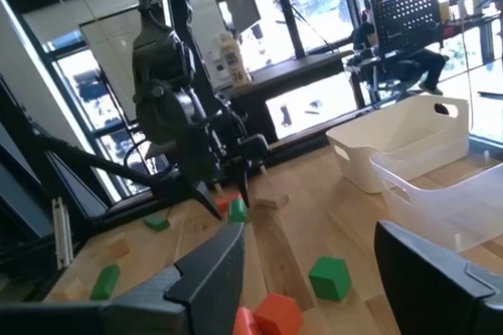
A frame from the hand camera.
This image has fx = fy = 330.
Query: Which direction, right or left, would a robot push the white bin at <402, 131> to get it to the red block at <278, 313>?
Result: Left.
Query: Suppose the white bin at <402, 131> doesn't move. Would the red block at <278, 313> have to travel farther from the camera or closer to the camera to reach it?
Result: Farther.
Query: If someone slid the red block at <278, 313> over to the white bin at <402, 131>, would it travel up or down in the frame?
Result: Up.
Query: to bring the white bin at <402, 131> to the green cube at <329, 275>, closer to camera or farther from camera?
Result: Closer.
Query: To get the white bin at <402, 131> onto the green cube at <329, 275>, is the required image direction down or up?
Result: Down.
